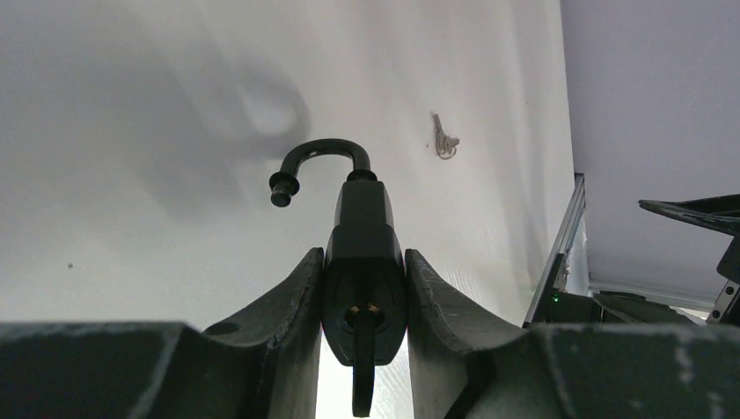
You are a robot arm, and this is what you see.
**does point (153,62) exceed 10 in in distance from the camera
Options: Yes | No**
No

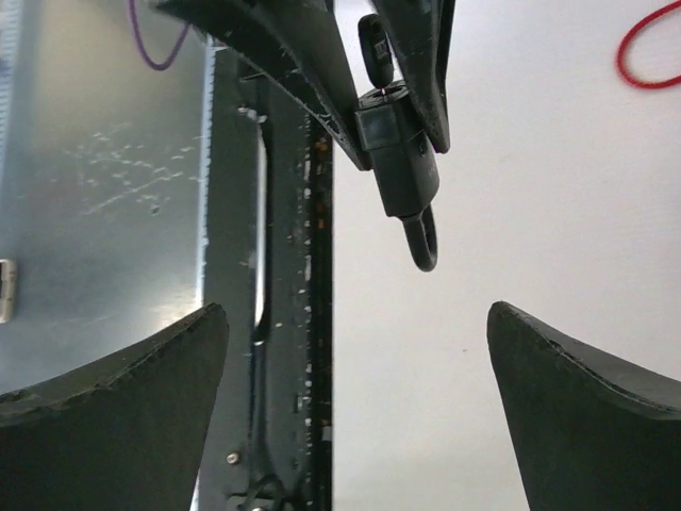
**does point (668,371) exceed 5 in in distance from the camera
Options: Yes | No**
Yes

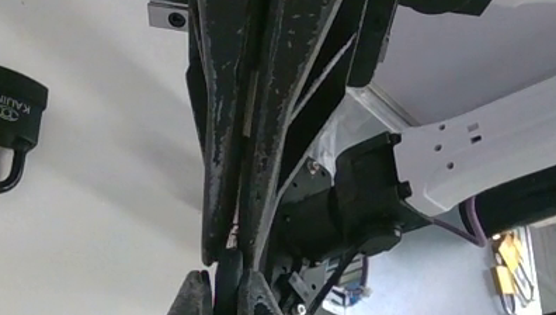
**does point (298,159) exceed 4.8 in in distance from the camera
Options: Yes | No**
Yes

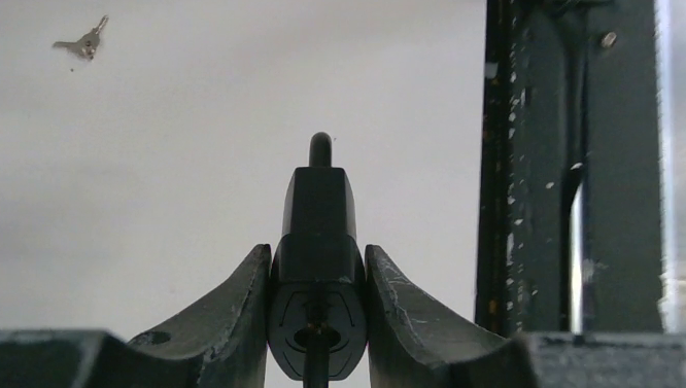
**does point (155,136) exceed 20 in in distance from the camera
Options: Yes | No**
No

